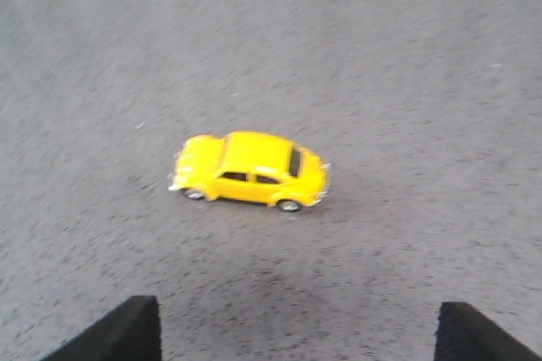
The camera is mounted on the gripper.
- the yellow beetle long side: 108mm
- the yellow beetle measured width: 49mm
